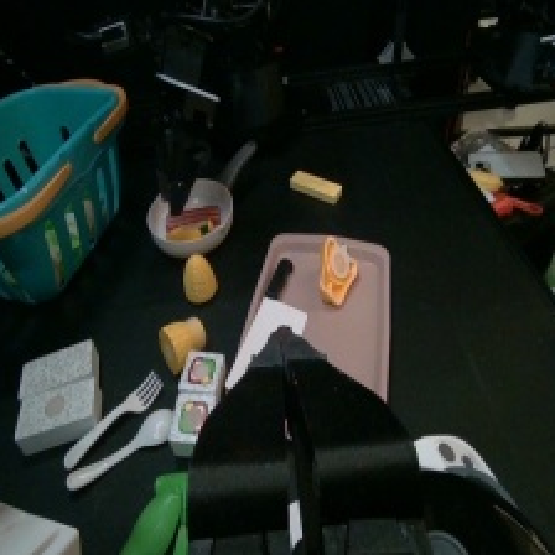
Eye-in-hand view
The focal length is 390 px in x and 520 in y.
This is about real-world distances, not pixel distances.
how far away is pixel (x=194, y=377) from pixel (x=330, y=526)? Approx. 12.8 inches.
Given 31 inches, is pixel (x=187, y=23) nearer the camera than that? Yep.
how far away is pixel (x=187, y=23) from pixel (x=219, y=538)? Approx. 16.6 inches.
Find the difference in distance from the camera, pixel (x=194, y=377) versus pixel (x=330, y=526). Approx. 12.2 inches.
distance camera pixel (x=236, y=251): Approx. 20.5 inches.
